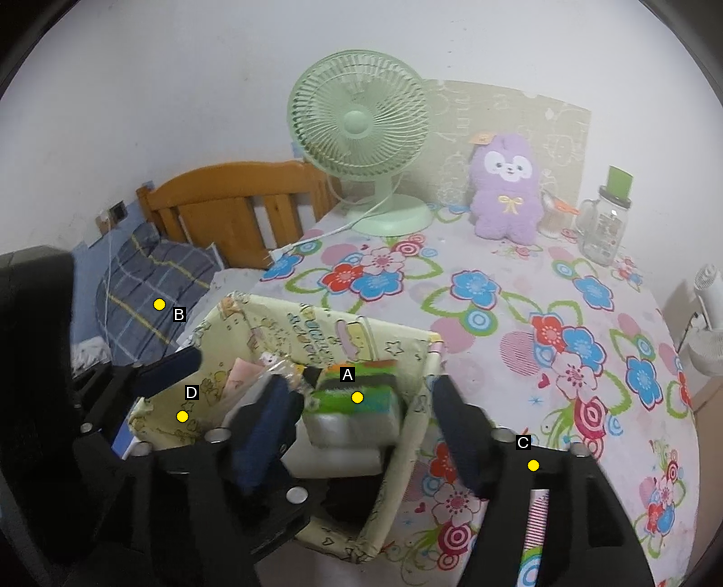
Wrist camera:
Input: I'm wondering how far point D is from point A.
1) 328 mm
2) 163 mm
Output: 2) 163 mm
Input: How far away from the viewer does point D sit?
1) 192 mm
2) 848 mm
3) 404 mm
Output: 1) 192 mm
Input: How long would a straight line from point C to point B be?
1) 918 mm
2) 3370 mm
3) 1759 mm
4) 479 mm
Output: 1) 918 mm
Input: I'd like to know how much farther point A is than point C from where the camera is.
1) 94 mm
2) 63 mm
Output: 1) 94 mm
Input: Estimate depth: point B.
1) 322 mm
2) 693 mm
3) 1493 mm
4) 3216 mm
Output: 2) 693 mm
